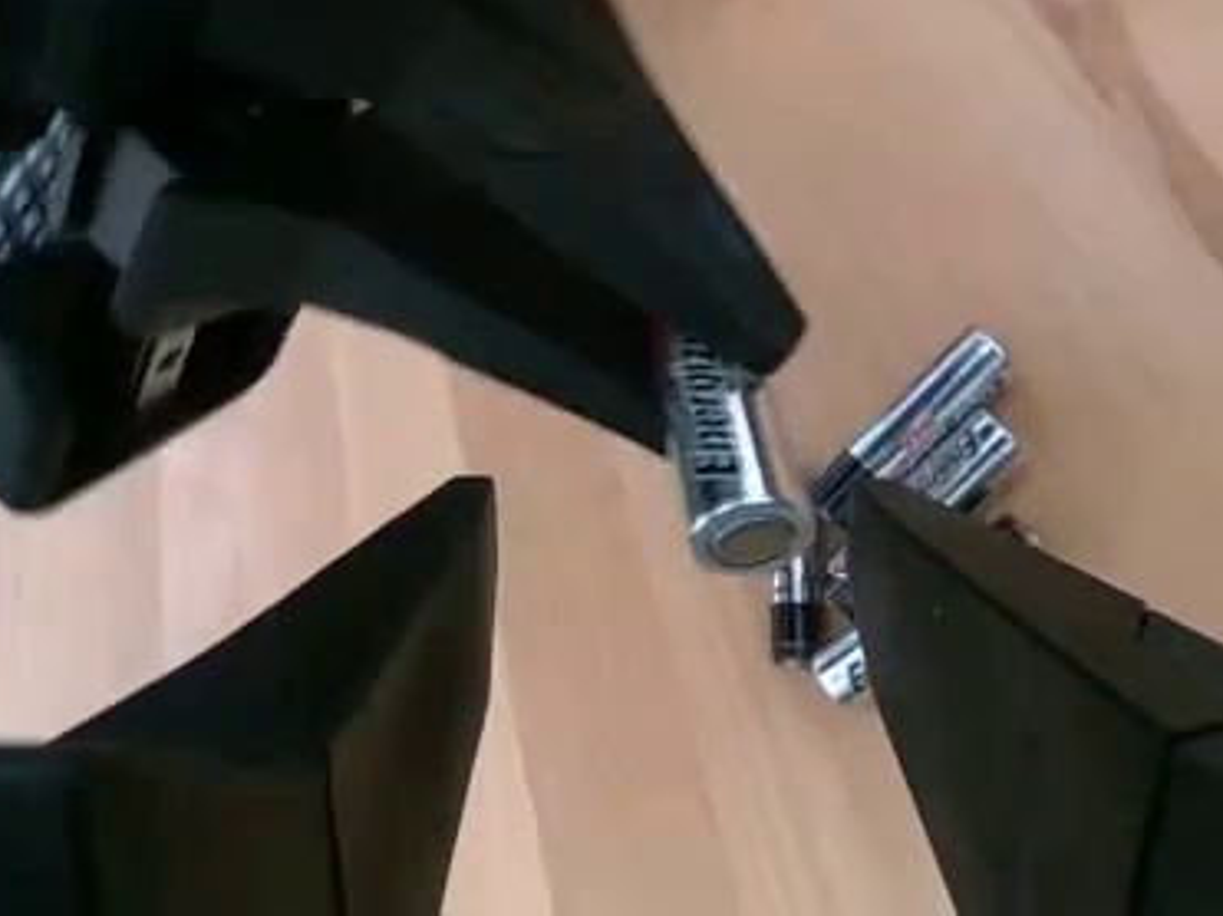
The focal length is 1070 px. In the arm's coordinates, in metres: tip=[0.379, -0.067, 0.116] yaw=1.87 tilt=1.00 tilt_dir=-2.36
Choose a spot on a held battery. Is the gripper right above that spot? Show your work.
Held battery: at (726, 462)
Where the gripper would land: (741, 542)
Gap right in the picture ≈ -0.001 m
Gap up in the picture ≈ 0.010 m
Picture right, in the arm's axes = (cos(yaw), sin(yaw)) = (cos(1.87), sin(1.87)) = (-0.295, 0.956)
Picture up, in the arm's axes = (-sin(yaw), cos(yaw)) = (-0.956, -0.295)
Move = gap right * picture right + gap up * picture up = -0.001 * (-0.295, 0.956) + 0.010 * (-0.956, -0.295) = (-0.009, -0.004) m
New position = tip + move = (0.379, -0.067) + (-0.009, -0.004) = (0.370, -0.071) m
Distance to move = sqrt((-0.009)^2 + (-0.004)^2) = 0.010 m
Lined up (within 0.02 m)? 0.010 < 0.02, so yes
